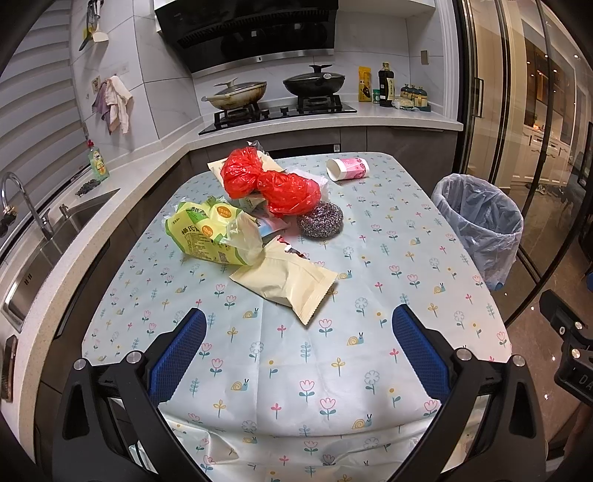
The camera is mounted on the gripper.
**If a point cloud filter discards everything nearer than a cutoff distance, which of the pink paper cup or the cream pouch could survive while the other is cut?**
The pink paper cup

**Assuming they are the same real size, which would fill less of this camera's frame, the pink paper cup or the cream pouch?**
The pink paper cup

